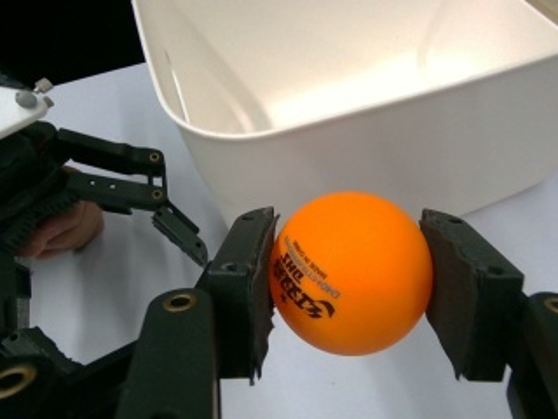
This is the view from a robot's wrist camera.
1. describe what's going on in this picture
a black gripper is holding an orange ball with dark printing on it, in front of a white plastic bin on a pale surface. on the left there's another black mechanical arm or gripper, with part of what looks like a hand behind it.
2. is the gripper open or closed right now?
closed around a ball
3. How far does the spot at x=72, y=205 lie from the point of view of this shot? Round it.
0.21 m.
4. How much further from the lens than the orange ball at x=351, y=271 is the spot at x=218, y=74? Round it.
0.23 m.
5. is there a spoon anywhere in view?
no, there isn't
